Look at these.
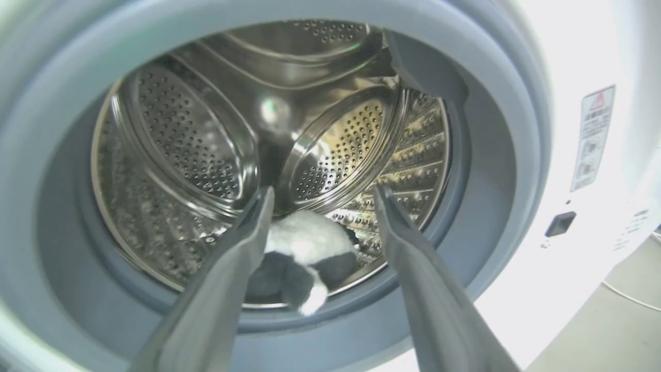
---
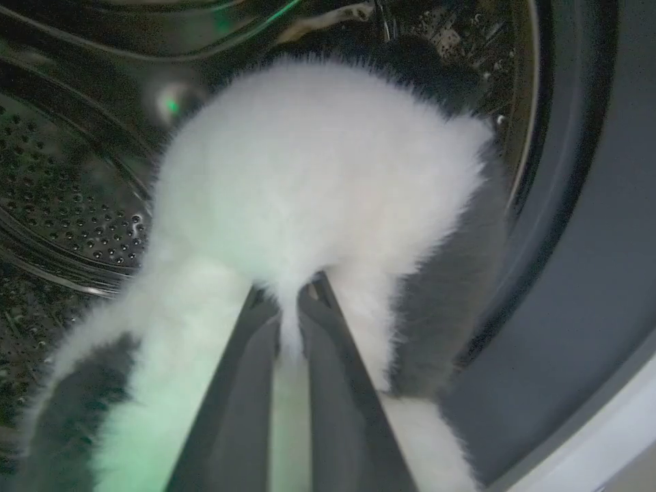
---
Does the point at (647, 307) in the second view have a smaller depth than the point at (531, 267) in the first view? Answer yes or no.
yes
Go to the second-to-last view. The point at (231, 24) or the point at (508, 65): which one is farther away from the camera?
the point at (508, 65)
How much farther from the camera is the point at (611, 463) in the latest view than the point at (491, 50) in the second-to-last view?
10.3 centimeters
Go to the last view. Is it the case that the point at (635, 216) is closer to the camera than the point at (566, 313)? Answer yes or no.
yes
